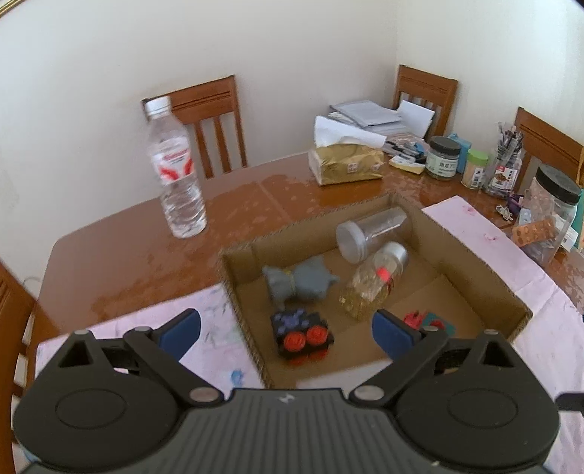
Depth estimate for point <346, 42>, please. I'd say 1.127 m.
What's the distance from my viewpoint to point <409, 43>? The camera is 1.131 m from point <409, 43>.
Could you estimate how far point <497, 296> is from the camera? Approximately 0.235 m.
Calculate the distance from point <414, 182> to point <92, 178>. That's roughly 1.187 m.
Estimate depth: point <250, 237>. That's 0.425 m.
How far away does point <414, 182> sit from the point where this was shot? 0.524 m or so.
